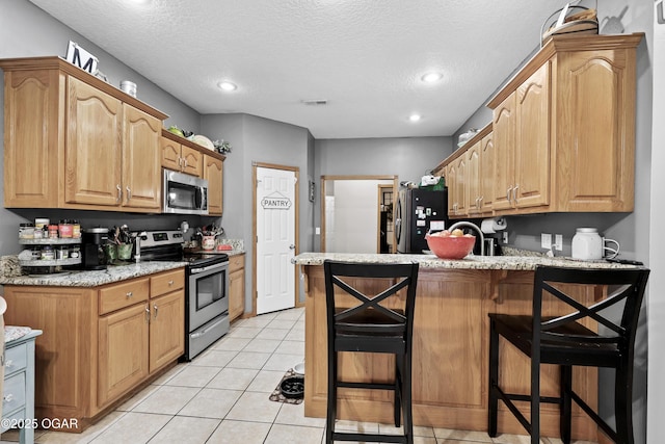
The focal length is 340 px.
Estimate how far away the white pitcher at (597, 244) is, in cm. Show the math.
Endpoints: (571, 244), (619, 244)
Physical size ≈ 27.7 cm
Apparent size = 619 - 571 = 48 px
Distance from the camera = focal length · physical size / apparent size = 340 · 27.7 / 48 = 196.2 cm
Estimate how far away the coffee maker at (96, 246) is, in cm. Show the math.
Endpoints: (95, 227), (94, 270)
Physical size ≈ 30.1 cm
Apparent size = √((95 - 94)² + (270 - 227)²) = 43 px
Distance from the camera = focal length · physical size / apparent size = 340 · 30.1 / 43 = 238.0 cm
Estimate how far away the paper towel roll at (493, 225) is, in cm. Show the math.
Endpoints: (480, 227), (507, 224)
Physical size ≈ 27.7 cm
Apparent size = √((507 - 480)² + (227 - 224)²) = 27 px
Distance from the camera = focal length · physical size / apparent size = 340 · 27.7 / 27 = 348.8 cm
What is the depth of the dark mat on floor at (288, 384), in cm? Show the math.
Endpoints: (292, 368), (292, 404)
Physical size ≈ 26.1 cm
Apparent size = 404 - 368 = 36 px
Distance from the camera = focal length · physical size / apparent size = 340 · 26.1 / 36 = 246.5 cm
